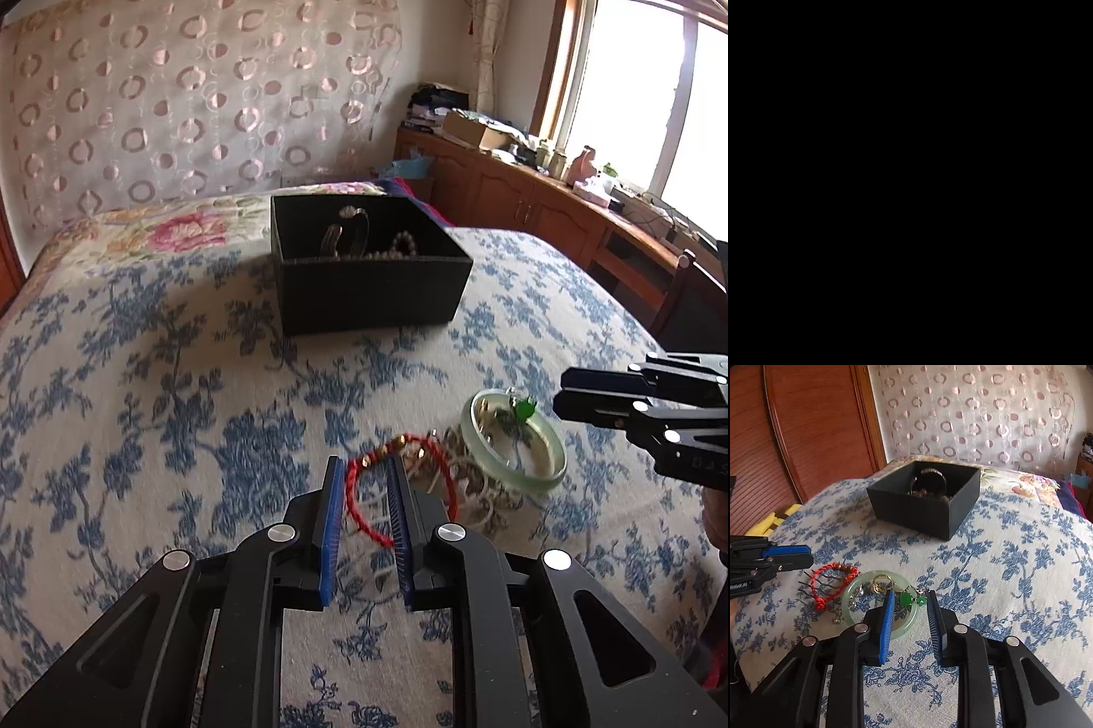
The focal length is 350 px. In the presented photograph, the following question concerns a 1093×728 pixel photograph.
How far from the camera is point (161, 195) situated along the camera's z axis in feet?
5.032

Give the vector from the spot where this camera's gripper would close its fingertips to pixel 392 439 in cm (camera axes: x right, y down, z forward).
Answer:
(1.4, -0.3, 4.3)

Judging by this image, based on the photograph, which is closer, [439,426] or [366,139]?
[439,426]

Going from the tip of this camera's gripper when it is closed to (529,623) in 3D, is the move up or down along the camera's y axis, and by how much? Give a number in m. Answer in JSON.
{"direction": "down", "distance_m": 0.016}

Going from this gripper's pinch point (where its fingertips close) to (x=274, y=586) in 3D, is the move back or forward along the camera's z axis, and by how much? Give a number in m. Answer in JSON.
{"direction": "back", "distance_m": 0.068}

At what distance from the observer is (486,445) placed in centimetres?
15.4

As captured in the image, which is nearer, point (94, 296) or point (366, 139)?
point (94, 296)

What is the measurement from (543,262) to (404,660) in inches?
16.78

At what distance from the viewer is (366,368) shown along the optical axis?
0.212m

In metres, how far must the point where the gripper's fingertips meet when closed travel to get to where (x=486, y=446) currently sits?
0.063

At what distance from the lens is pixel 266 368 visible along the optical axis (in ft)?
0.662

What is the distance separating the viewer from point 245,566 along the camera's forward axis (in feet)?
0.202

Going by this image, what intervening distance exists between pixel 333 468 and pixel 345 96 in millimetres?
2167

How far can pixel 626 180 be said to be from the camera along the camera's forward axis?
45.23 inches

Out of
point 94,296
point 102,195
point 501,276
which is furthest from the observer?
point 102,195

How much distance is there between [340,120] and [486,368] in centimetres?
205.7

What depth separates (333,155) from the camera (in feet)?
5.944

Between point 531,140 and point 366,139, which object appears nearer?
point 531,140

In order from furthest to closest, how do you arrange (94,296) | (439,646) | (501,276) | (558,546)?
(501,276), (94,296), (558,546), (439,646)

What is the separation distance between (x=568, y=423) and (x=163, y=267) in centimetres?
35.3

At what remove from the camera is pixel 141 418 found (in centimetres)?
16.4

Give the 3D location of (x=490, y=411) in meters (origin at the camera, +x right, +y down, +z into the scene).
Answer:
(0.078, 0.029, 0.200)

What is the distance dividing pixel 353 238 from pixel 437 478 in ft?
0.721

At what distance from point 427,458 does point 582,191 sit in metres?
1.456

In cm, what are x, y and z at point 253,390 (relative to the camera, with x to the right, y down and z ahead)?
(-6.3, 1.5, 18.9)

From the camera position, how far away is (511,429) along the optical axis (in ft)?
0.631

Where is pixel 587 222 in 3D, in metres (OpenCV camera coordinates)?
(0.856, -0.559, 1.040)
